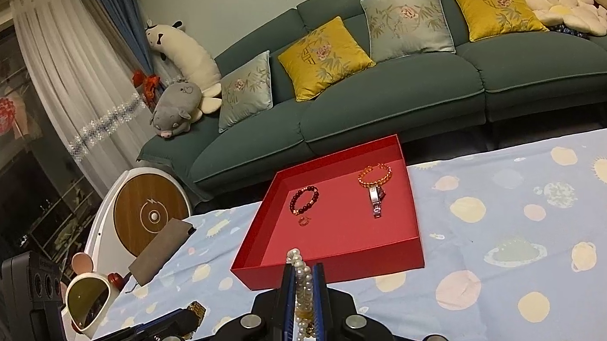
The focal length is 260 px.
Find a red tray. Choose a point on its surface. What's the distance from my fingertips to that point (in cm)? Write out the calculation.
Where the fingertips would meet: pixel (305, 274), depth: about 12.9 cm
Red tray: pixel (337, 238), depth: about 36.2 cm
Ahead = object depth - fingertip depth = 36.2 - 12.9 = 23.3 cm
Right of the fingertips: about 4.6 cm
Down from the fingertips: about 1.4 cm
Total distance = sqrt(ahead^2 + right^2 + down^2) = sqrt(23.3^2 + 4.6^2 + 1.4^2) = 23.8 cm
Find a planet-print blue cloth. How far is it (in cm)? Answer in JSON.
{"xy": [500, 290], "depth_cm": 18.6}
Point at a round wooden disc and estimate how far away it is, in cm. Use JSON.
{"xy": [148, 200], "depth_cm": 114.0}
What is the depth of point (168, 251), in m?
0.57
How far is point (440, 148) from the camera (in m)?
1.03
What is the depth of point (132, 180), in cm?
107.8
